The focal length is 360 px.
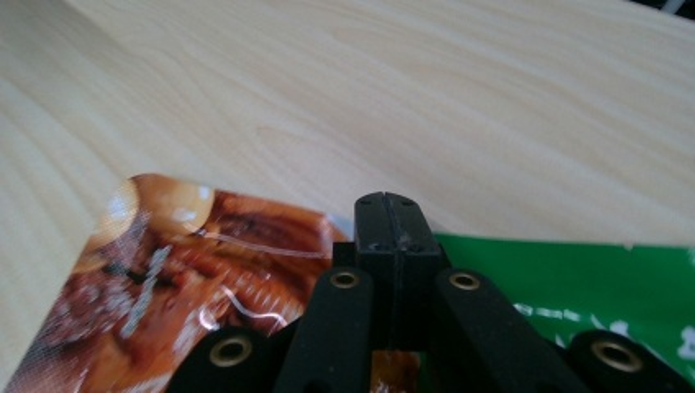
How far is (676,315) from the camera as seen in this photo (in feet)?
0.254

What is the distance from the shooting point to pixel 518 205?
0.119 metres

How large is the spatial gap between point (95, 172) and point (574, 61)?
204mm

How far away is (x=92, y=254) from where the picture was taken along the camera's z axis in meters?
0.104

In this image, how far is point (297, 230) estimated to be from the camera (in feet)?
0.356

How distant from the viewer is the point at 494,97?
0.482 feet

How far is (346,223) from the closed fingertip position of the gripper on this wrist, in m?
0.009

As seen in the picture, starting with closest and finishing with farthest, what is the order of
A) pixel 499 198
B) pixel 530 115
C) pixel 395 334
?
pixel 395 334
pixel 499 198
pixel 530 115

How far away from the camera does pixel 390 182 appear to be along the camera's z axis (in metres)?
0.126

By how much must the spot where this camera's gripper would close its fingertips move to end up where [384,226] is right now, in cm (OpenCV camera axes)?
(0.0, 0.0, -3.0)

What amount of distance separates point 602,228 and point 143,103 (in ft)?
0.597

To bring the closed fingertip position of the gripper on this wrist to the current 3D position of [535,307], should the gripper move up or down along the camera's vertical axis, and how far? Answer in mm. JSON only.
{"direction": "down", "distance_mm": 19}

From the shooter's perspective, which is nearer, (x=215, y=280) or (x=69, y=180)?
(x=215, y=280)

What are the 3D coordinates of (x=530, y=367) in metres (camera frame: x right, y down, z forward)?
(0.025, 0.023, 0.048)

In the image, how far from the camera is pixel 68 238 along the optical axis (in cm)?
11.9

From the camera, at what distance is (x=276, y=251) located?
0.102 m

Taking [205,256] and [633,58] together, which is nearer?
[205,256]

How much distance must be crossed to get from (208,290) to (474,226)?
8.2 centimetres

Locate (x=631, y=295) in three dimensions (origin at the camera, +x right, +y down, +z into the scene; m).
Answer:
(0.064, 0.022, 0.080)

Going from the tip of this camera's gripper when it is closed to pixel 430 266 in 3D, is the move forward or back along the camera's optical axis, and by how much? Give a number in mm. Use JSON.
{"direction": "back", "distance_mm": 40}

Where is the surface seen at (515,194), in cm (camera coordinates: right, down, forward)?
(5.8, -0.1, 12.2)

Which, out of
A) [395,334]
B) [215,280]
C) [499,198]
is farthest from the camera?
[499,198]

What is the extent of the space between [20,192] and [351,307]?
141mm

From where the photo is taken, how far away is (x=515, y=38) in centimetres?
16.7

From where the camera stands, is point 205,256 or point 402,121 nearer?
point 205,256

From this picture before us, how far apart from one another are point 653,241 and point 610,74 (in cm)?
8.0

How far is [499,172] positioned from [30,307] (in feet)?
0.513
